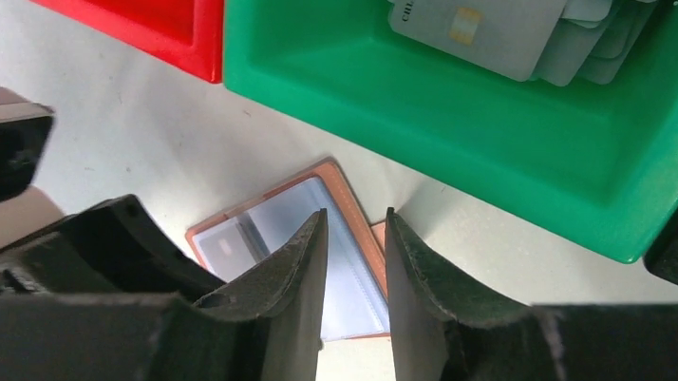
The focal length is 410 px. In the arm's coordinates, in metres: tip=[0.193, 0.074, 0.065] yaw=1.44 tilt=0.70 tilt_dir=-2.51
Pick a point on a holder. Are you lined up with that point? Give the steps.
Holder: pixel (267, 232)
Spot straight below the gripper: (416, 169)
Gap right in the image ≈ -0.092 m
Gap up in the image ≈ -0.059 m
Image right, in the arm's axes = (cos(yaw), sin(yaw)) = (cos(1.44), sin(1.44)) = (0.130, 0.991)
Image up, in the arm's axes = (-sin(yaw), cos(yaw)) = (-0.991, 0.130)
Move = gap right * image right + gap up * image up = -0.092 * (0.130, 0.991) + (-0.059) * (-0.991, 0.130) = (0.047, -0.099) m
Goal = tip + move = (0.193, 0.074) + (0.047, -0.099) = (0.240, -0.025) m
Length of the move = sqrt(0.047^2 + (-0.099)^2) = 0.110 m
Lined up (within 0.02 m)? 0.110 >= 0.02, so no
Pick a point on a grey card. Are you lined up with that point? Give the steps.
Grey card: pixel (229, 243)
Spot straight below the gripper: (416, 169)
Gap right in the image ≈ -0.128 m
Gap up in the image ≈ -0.078 m
Image right, in the arm's axes = (cos(yaw), sin(yaw)) = (cos(1.44), sin(1.44)) = (0.130, 0.991)
Image up, in the arm's axes = (-sin(yaw), cos(yaw)) = (-0.991, 0.130)
Move = gap right * image right + gap up * image up = -0.128 * (0.130, 0.991) + (-0.078) * (-0.991, 0.130) = (0.061, -0.137) m
Goal = tip + move = (0.193, 0.074) + (0.061, -0.137) = (0.254, -0.063) m
Length of the move = sqrt(0.061^2 + (-0.137)^2) = 0.150 m
Lined up (within 0.02 m)? 0.150 >= 0.02, so no
